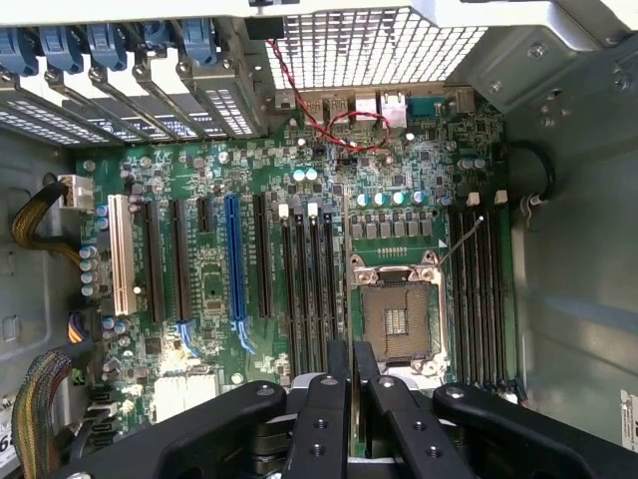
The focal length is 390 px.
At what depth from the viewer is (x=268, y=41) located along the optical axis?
19.1 centimetres

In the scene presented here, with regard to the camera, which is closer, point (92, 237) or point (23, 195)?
point (23, 195)

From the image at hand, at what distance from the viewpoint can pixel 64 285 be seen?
28.2cm

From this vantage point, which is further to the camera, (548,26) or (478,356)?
(478,356)

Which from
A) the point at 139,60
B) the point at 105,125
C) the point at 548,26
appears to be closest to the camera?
the point at 548,26

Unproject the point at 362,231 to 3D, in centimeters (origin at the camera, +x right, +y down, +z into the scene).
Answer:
(3.3, -1.0, 29.6)

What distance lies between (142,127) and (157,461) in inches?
9.25

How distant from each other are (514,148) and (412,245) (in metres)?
0.103

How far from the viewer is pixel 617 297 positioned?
0.197m

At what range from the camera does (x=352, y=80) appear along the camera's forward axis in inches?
9.83

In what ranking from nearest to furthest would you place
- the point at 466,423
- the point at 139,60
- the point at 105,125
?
the point at 466,423 → the point at 139,60 → the point at 105,125

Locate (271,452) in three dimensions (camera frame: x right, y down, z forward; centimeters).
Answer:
(-1.2, 5.3, 9.9)

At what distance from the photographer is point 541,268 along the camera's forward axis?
0.870 feet

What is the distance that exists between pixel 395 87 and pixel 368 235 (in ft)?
0.340

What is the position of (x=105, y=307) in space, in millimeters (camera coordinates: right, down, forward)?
(-159, 47, 290)

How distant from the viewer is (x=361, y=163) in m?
0.297

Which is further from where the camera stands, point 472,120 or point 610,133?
point 472,120

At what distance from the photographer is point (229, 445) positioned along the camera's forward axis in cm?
9.2

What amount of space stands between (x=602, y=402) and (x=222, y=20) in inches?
10.82

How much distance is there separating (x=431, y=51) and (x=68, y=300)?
0.968ft

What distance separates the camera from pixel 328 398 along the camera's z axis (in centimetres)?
10.0

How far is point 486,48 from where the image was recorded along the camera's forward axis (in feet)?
0.678

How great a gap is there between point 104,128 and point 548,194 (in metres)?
0.292
